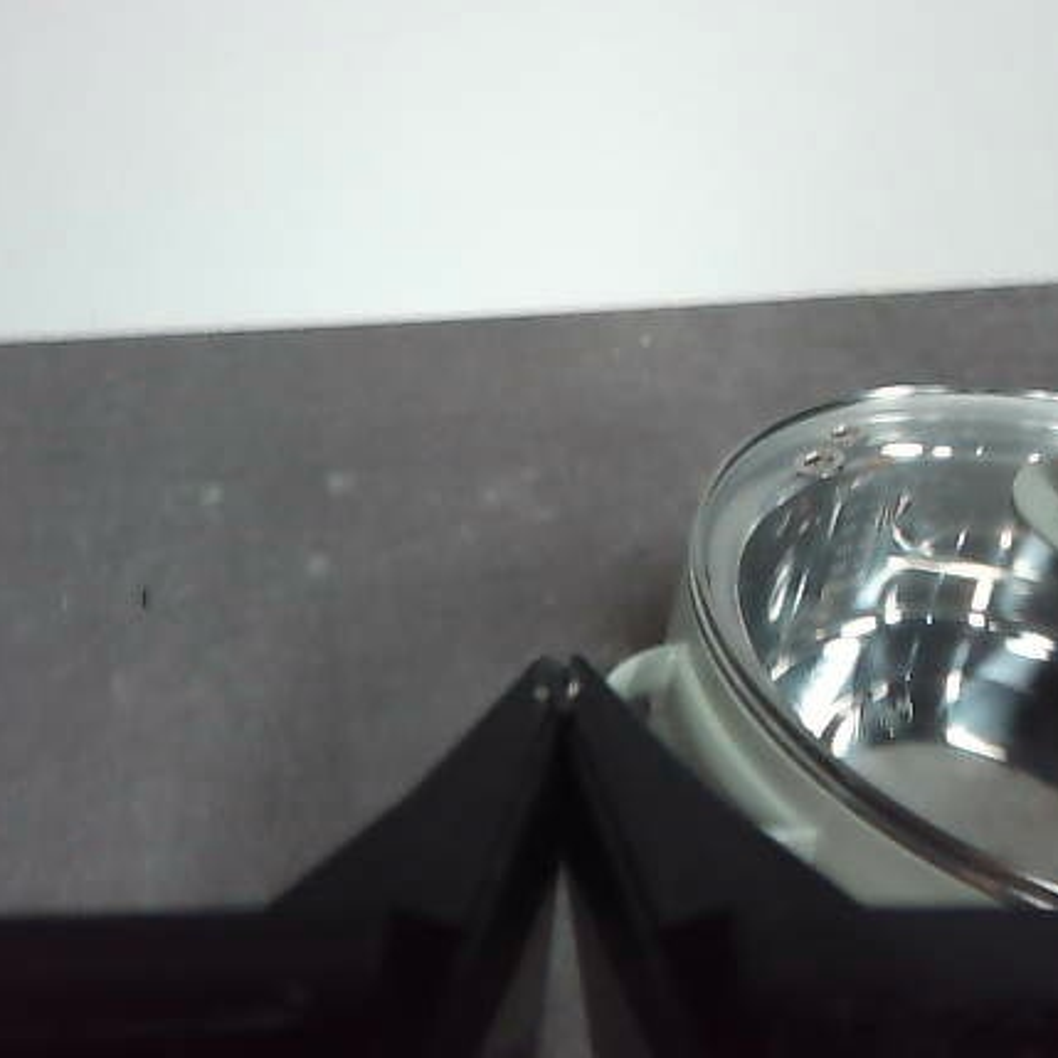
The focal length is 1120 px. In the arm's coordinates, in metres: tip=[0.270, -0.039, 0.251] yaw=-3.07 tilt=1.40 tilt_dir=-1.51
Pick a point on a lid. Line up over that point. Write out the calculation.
Lid: pixel (985, 642)
Spot straight below the gripper: below the image
Error right in the image ≈ 0.167 m
Error up in the image ≈ 0.224 m
Image right, in the arm's axes = (cos(yaw), sin(yaw)) = (cos(-3.07), sin(-3.07)) = (-0.997, -0.072)
Image up, in the arm's axes = (-sin(yaw), cos(yaw)) = (0.072, -0.997)
Move = error right * image right + error up * image up = 0.167 * (-0.997, -0.072) + 0.224 * (0.072, -0.997) = (-0.150, -0.235) m
New position = tip + move = (0.270, -0.039) + (-0.150, -0.235) = (0.120, -0.274) m
Length of the move = sqrt((-0.150)^2 + (-0.235)^2) = 0.279 m
Lined up before the move (within 0.02 m)? 0.279 >= 0.02, so no
